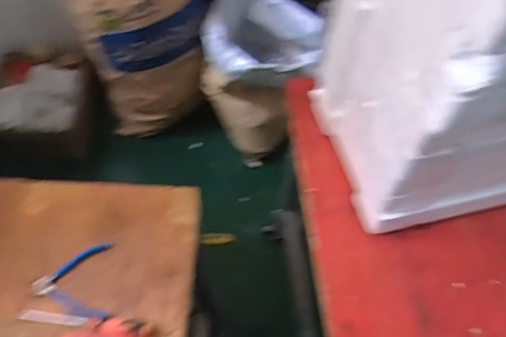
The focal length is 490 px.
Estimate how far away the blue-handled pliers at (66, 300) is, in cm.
81.8
